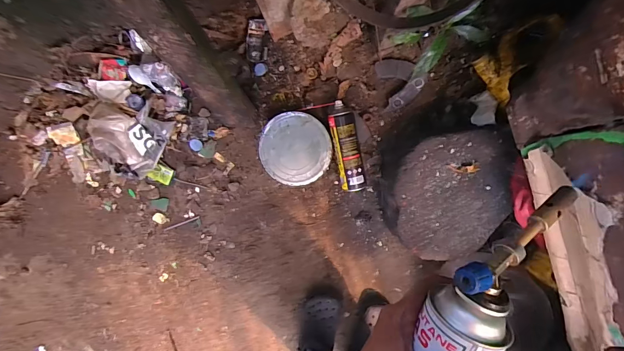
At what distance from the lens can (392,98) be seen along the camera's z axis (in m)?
0.845

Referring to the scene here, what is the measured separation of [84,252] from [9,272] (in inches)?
9.05

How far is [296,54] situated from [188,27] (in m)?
0.362

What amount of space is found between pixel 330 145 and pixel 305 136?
6.7cm

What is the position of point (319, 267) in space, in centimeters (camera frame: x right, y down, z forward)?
(2.1, 26.1, 98.0)

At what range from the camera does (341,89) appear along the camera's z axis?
2.835 ft

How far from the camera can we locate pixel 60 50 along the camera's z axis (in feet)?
2.717

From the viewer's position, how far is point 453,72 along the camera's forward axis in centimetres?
84.5

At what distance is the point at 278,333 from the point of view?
955mm

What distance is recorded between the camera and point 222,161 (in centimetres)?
93.4

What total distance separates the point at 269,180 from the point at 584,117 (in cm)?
66.9

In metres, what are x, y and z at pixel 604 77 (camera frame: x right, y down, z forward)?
(0.301, -0.101, 0.358)

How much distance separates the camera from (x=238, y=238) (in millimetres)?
959

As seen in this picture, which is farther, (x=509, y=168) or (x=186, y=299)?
(x=186, y=299)

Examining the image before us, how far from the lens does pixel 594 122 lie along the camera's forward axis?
0.408m

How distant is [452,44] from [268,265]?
735 mm

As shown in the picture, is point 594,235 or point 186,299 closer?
point 594,235

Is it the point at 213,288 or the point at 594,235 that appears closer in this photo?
the point at 594,235

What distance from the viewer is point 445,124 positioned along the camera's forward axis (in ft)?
2.845

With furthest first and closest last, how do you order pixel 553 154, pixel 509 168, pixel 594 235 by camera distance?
pixel 509 168 > pixel 553 154 > pixel 594 235

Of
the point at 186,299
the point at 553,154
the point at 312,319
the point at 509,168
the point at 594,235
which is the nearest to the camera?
the point at 594,235

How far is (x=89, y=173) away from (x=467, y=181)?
97.8 cm

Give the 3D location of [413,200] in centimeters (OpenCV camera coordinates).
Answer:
(22.7, 5.6, 77.4)
